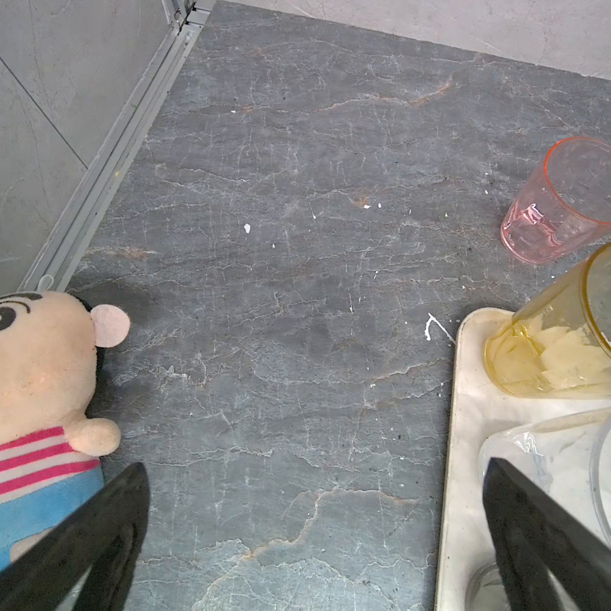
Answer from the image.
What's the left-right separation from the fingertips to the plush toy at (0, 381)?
left 19.7 cm
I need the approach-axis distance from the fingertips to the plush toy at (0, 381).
10.4 cm
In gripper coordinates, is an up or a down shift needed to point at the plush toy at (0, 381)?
down
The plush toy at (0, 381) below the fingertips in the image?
no
